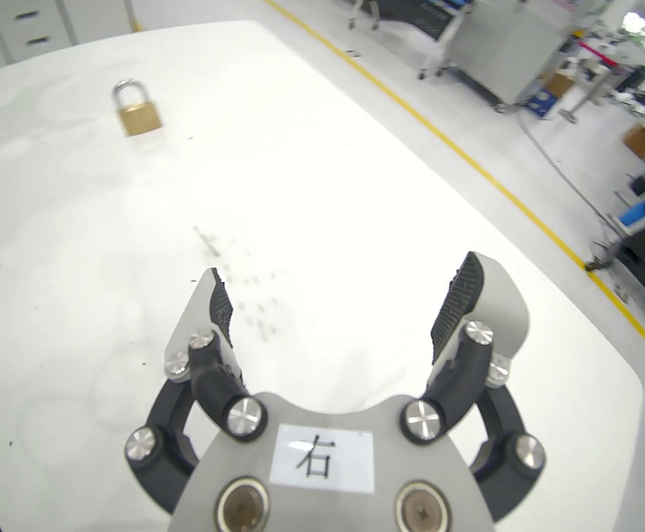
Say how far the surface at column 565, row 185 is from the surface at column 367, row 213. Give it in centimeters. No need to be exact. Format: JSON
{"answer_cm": 268}
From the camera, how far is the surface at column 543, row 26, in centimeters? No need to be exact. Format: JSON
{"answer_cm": 187}
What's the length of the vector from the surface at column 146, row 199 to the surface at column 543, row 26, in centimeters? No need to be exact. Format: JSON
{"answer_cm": 324}
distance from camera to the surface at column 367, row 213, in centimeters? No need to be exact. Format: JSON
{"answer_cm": 31}
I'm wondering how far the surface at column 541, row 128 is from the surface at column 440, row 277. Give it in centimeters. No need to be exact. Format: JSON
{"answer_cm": 337}
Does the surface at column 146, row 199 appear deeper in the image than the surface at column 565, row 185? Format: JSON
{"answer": false}
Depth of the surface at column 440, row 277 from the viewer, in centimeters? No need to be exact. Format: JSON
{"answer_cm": 29}
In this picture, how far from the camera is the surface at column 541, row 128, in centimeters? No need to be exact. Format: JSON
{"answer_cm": 248}
